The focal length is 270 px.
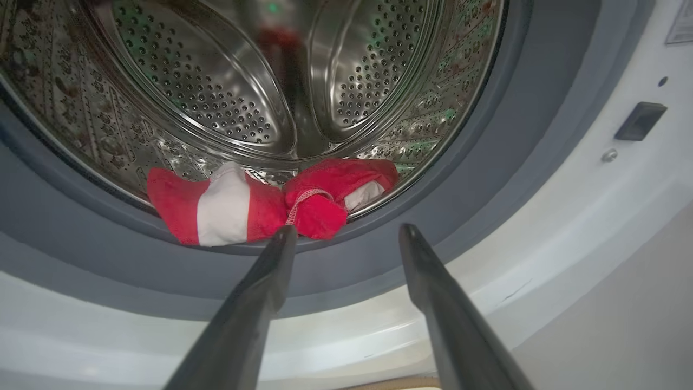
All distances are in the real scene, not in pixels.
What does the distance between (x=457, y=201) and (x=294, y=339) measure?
6.38 inches

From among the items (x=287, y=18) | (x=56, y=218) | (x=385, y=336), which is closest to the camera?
(x=56, y=218)

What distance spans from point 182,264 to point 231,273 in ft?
0.12

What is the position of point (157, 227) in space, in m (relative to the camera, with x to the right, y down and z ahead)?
(-0.158, 0.030, 0.217)

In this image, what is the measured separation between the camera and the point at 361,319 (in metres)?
0.20

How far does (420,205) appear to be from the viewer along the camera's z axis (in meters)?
0.21

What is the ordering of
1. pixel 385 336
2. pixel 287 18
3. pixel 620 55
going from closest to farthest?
pixel 620 55, pixel 385 336, pixel 287 18

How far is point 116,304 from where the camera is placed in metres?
0.16

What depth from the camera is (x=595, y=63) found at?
9.0 cm

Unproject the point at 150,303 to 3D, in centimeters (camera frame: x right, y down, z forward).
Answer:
(-13.3, 7.7, 17.5)

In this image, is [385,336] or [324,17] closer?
[385,336]

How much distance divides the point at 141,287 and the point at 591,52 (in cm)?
27.3

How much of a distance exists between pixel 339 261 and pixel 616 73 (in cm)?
19.7

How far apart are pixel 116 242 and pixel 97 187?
0.05 meters

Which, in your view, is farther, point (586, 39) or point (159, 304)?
point (159, 304)

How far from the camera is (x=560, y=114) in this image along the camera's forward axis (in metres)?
0.11

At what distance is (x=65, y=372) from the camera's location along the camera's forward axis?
0.16 meters

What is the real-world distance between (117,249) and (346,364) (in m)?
0.20

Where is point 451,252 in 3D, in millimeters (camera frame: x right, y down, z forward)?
(73, 43, 180)

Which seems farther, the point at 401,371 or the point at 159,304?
the point at 401,371

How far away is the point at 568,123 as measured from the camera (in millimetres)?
108

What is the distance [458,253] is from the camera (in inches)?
7.08

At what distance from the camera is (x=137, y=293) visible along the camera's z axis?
0.566 ft
